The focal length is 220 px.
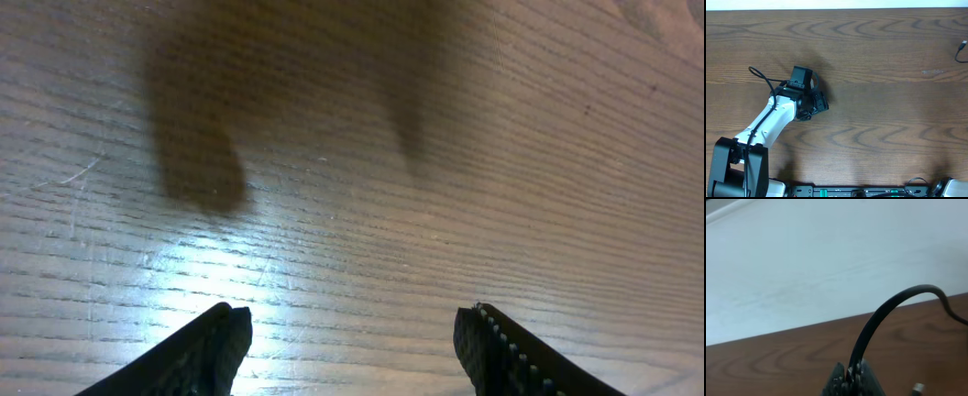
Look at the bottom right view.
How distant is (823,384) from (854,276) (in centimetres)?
25.5

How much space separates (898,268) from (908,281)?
45 mm

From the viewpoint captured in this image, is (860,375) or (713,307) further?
(713,307)

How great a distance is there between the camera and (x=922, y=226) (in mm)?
383

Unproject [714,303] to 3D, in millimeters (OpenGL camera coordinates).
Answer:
(-334, -16, -602)

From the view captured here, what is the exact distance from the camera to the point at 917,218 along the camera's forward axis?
37.6 centimetres

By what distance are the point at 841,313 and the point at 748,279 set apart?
0.244 m

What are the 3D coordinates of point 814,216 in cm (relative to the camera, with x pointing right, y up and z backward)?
(-3.9, 14.5, -39.3)

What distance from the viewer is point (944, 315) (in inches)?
18.75

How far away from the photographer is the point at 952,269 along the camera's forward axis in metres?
0.443

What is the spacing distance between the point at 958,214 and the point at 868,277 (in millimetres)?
205

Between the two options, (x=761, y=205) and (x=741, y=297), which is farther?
(x=741, y=297)

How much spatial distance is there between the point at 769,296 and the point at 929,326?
1.291 ft

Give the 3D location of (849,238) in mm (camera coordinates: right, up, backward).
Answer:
(24, 112, -416)

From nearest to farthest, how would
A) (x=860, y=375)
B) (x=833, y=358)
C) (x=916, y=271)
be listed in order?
(x=860, y=375), (x=916, y=271), (x=833, y=358)

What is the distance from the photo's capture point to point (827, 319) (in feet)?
1.974

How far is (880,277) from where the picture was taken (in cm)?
47.7

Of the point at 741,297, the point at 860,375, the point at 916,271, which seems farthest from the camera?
the point at 741,297

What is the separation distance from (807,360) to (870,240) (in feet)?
1.098

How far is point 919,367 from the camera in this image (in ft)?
1.395

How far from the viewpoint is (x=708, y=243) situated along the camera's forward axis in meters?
0.461

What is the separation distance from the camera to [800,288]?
0.524 meters

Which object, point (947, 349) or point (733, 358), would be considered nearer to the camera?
point (947, 349)
